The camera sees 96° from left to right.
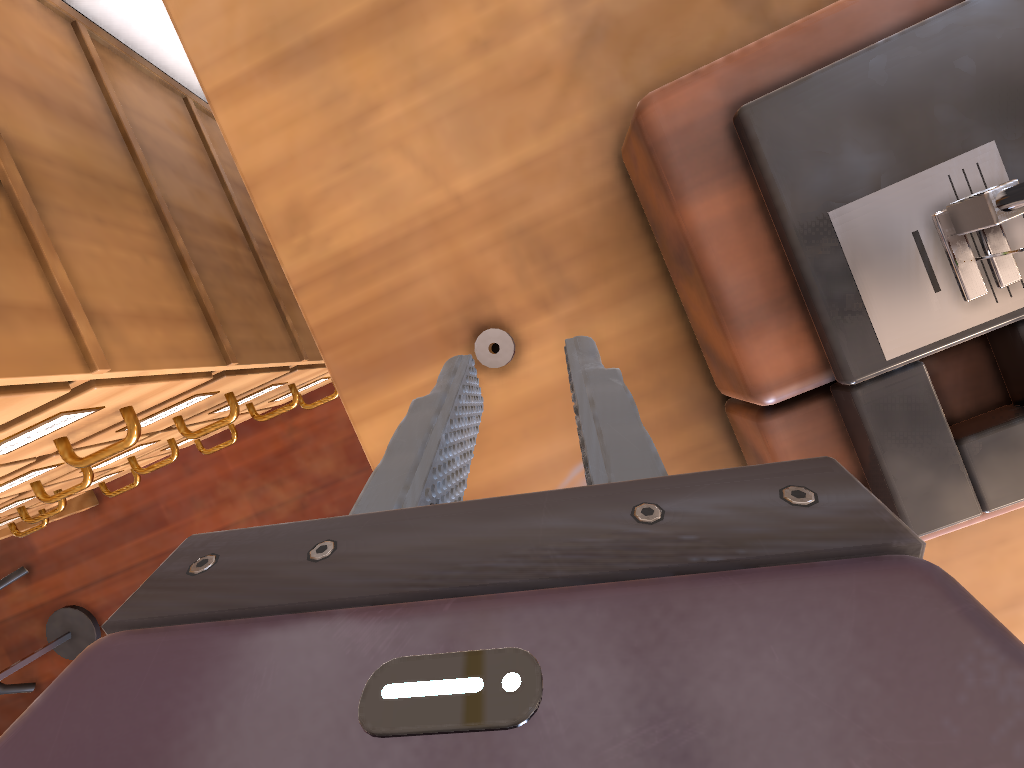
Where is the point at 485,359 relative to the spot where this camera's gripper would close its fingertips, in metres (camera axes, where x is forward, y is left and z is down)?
(0.052, 0.018, -0.008)

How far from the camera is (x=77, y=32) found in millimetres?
353

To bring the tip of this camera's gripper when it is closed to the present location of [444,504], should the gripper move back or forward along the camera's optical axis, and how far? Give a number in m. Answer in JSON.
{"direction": "back", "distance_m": 0.108}

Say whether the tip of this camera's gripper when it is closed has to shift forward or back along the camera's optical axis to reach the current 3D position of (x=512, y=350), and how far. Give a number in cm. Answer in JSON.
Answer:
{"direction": "forward", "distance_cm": 5.0}

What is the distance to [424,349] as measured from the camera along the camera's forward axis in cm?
25.1

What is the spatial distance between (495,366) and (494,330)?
0.02m

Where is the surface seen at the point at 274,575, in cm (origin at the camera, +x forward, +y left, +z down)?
(6.9, 3.6, 2.9)

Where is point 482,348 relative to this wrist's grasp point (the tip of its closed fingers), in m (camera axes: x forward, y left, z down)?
(0.051, 0.020, -0.014)

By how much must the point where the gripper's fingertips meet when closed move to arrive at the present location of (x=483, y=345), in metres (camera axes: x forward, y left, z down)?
(0.051, 0.019, -0.016)

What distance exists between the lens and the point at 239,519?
1.18 metres

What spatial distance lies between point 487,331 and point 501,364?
0.73 inches

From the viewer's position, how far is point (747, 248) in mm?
184

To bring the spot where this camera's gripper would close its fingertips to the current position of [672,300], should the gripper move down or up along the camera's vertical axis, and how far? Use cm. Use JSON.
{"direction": "up", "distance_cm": 3.9}

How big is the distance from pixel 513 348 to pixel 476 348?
0.063ft

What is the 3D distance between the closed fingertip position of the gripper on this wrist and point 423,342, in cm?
8.6

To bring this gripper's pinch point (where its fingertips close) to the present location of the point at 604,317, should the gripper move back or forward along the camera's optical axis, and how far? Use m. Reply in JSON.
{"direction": "forward", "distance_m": 0.056}

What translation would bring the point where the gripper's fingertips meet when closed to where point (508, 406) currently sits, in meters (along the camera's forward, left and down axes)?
(0.064, 0.006, 0.017)

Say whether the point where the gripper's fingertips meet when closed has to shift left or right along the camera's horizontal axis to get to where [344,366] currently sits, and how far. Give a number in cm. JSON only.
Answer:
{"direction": "left", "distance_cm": 9.8}

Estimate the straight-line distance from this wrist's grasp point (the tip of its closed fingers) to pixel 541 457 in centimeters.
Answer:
8.0

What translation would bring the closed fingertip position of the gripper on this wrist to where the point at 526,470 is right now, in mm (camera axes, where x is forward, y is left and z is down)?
(66, -4, 52)
